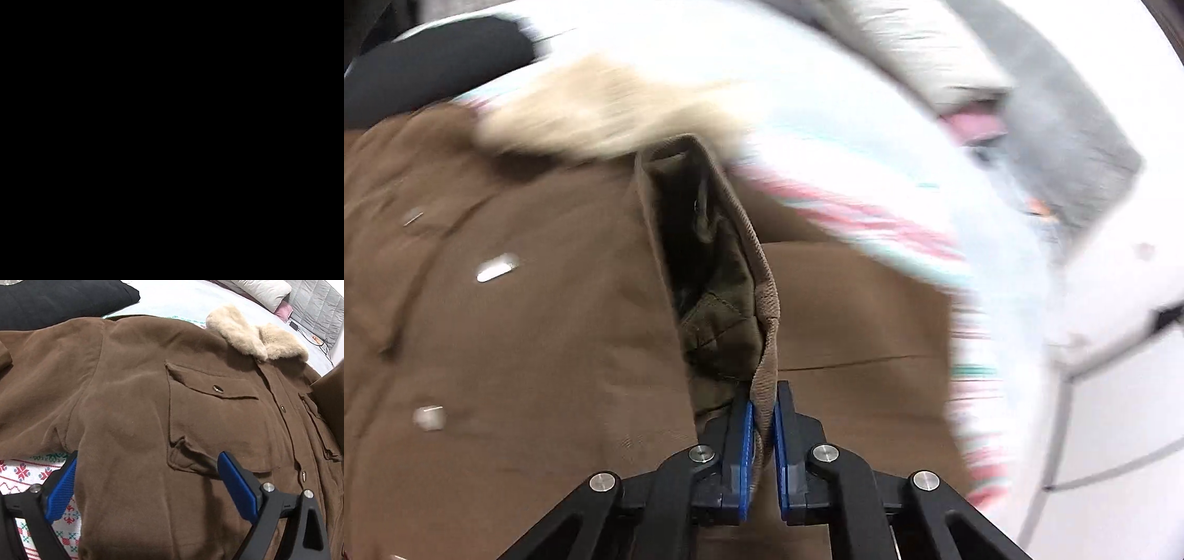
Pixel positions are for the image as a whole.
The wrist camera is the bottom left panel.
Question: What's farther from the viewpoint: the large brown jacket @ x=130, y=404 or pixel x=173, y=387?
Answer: Pixel x=173, y=387.

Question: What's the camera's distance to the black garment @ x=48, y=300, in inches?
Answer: 7.9 in.

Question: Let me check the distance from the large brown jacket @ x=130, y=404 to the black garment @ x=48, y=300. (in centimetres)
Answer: 30.8 cm.

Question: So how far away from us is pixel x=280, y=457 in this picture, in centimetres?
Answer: 17.3 cm.

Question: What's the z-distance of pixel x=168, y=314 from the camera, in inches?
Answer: 14.9 in.

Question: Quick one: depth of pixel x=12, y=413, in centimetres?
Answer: 11.0 cm.

